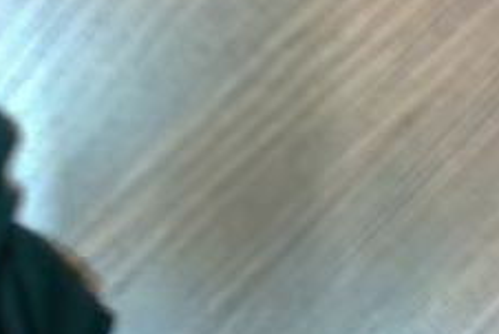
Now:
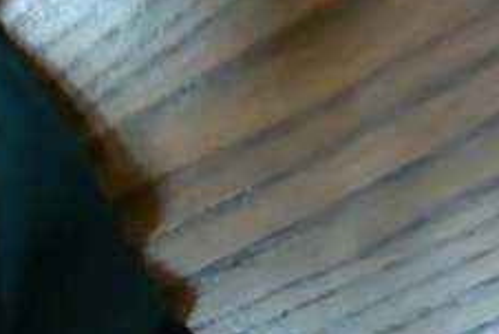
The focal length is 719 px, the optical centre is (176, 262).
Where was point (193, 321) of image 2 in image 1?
[112, 317]
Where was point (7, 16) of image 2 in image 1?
[19, 222]
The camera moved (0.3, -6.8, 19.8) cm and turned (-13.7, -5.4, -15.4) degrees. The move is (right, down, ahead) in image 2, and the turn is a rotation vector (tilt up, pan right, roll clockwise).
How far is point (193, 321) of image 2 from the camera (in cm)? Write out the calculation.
Same point in image 1: (112, 317)
Lens distortion: small
Without the rotation = (112, 317) rotated by (13.7, 5.4, 15.4) degrees = (190, 136)
Shift in y = 136 - 321 = -185 px
Pixels from centre = 136 - 262 = -126 px
Depth = (focal length × move down - pixels from centre × move ahead) / shift = (719 × (-6.8) - (-126) × 19.8) / (-185) = (-4889.2 - (-2494.8)) / (-185) = -2394.4 / (-185) = 12.9 cm
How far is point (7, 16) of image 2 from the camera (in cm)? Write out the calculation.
Same point in image 1: (19, 222)
Lens distortion: small
Without the rotation = (19, 222) rotated by (13.7, 5.4, 15.4) degrees = (123, 14)
Shift in x = 123 - 7 = 116 px
Pixels from centre = 123 - 176 = -53 px
Depth = (focal length × move right - pixels from centre × move ahead) / shift = (719 × 0.3 - (-53) × 19.8) / 116 = (215.7 - (-1049.4)) / 116 = 1265.1 / 116 = 10.9 cm
